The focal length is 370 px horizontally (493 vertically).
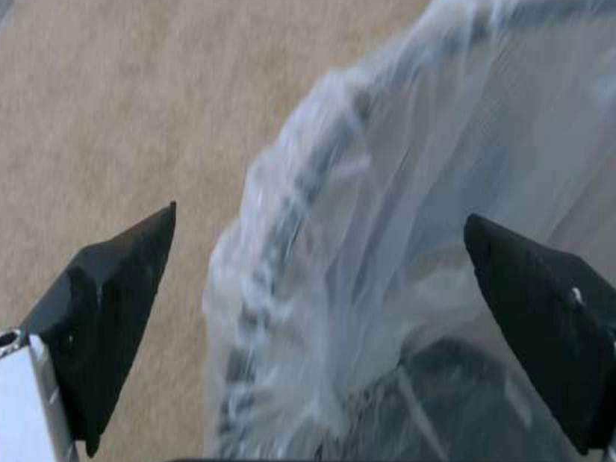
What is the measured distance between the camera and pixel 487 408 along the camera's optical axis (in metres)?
0.29

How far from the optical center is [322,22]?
0.52 metres

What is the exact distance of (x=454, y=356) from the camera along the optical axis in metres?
0.31

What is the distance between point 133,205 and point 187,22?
9.82 inches

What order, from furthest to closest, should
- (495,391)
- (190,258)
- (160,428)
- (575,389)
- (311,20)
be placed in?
1. (311,20)
2. (190,258)
3. (160,428)
4. (495,391)
5. (575,389)

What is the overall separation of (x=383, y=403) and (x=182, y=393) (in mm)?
187

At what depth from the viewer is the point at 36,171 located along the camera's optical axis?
0.47 metres

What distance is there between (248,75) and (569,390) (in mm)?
476

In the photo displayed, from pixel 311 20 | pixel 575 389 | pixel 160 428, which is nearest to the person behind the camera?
pixel 575 389

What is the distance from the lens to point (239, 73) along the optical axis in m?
0.50

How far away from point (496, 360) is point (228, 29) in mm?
469

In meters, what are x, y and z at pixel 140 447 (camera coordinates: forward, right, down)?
(0.334, -0.154, 0.150)

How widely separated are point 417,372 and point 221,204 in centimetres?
25.0

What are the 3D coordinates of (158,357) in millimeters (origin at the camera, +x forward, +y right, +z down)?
(364, -149, 95)

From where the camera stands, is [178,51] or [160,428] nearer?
[160,428]

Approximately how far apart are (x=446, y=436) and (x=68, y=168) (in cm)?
49.1

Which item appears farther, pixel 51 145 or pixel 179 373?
pixel 51 145

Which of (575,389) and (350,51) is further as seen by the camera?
(350,51)

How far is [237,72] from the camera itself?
1.656ft

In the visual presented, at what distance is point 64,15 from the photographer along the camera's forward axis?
0.60 m

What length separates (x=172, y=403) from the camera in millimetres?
347

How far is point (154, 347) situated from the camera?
368mm

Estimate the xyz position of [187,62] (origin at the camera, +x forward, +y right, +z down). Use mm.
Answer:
(523, -172, -182)
